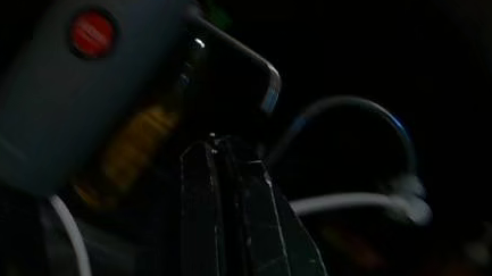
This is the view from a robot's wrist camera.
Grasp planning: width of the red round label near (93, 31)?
0.042 meters.
